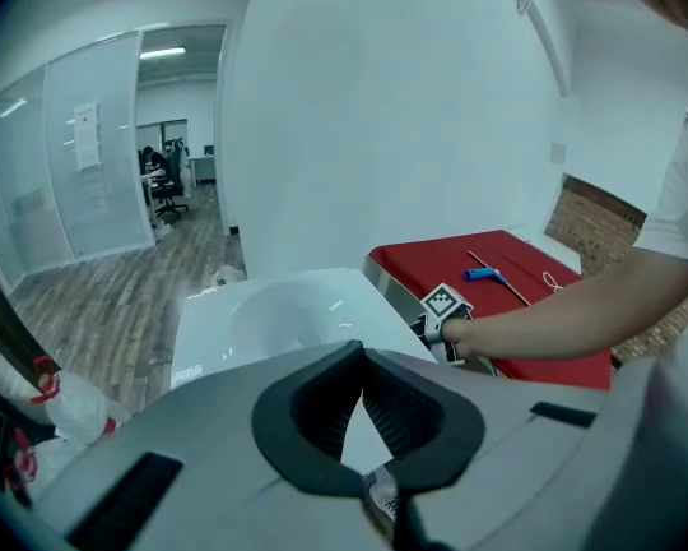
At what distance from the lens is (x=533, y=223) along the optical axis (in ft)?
4.486

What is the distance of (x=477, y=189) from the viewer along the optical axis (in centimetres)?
71.0

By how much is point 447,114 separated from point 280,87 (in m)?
0.510

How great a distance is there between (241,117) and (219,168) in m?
1.962

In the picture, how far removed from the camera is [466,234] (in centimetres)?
86.4

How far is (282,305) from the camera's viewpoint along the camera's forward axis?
244 millimetres

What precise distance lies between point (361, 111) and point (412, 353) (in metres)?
0.499

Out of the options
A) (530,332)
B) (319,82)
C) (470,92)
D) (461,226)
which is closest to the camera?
(530,332)

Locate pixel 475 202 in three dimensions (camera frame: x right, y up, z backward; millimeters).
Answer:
(626, 343, -756)

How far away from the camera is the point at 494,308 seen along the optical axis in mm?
439

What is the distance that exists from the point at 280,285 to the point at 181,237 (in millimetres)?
2525

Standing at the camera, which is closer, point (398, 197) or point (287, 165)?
point (287, 165)

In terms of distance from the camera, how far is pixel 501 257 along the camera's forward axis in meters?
0.706

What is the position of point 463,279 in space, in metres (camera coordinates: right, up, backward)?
(0.365, -0.019, -0.530)

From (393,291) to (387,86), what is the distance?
62.4 cm

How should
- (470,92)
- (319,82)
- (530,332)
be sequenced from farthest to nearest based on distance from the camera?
(470,92)
(319,82)
(530,332)

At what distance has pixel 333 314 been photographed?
0.815 ft

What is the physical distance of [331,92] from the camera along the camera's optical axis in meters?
0.307

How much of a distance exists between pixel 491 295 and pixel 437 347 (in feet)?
0.964

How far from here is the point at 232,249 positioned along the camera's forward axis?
185.8 cm

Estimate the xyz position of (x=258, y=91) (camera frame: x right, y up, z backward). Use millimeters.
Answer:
(-171, 341, -256)

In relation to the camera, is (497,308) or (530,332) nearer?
(530,332)
